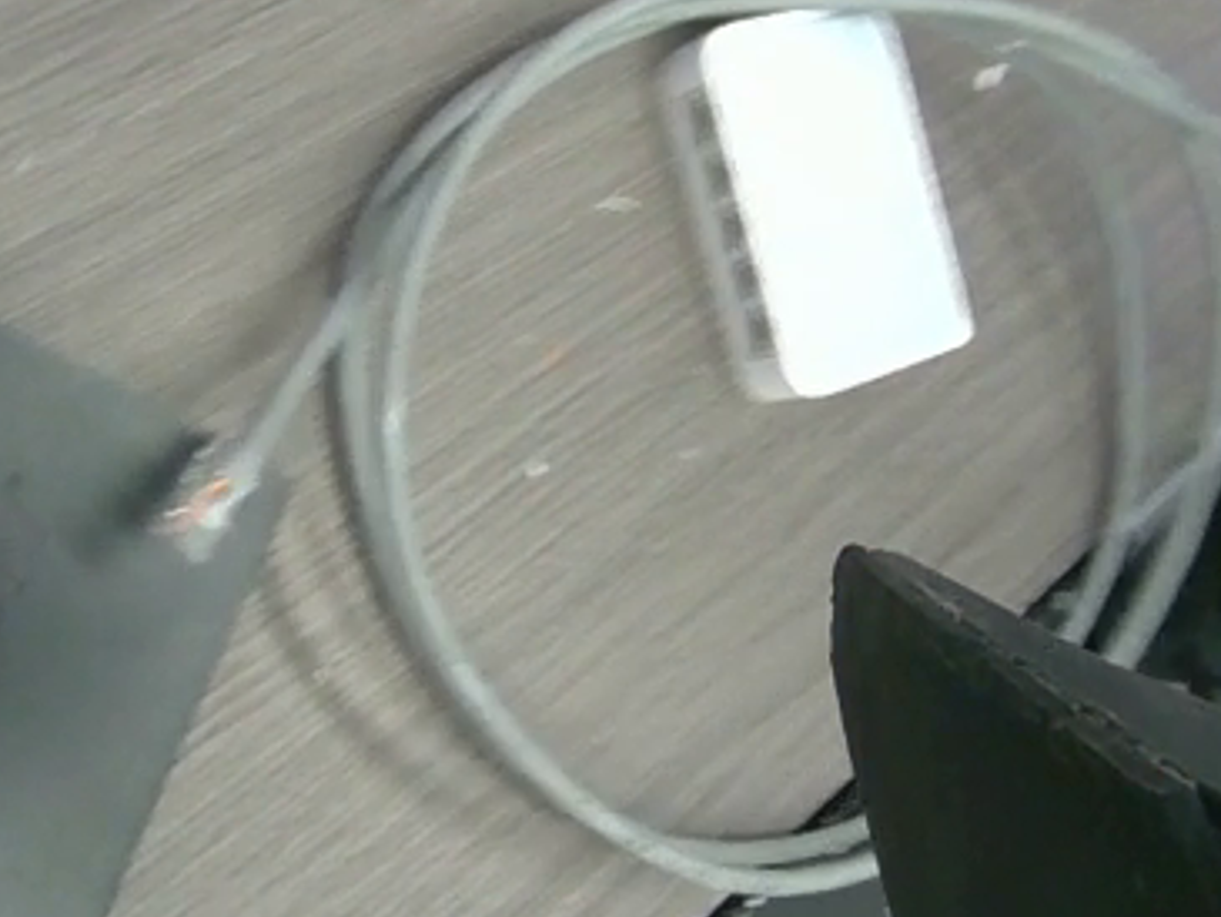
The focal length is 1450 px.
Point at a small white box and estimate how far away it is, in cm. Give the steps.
Position in the image: (787, 92)
Edge pixels: (765, 16), (863, 382)
Apparent size = sqrt((863 - 765)^2 + (382 - 16)^2) = 379 px
Real size ≈ 10.3 cm
Distance from the camera = focal length * real size / apparent size = 1450 * 10.3 / 379 = 39.4 cm
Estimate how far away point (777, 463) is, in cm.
40.9
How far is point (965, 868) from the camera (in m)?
0.11
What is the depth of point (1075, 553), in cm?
46.7
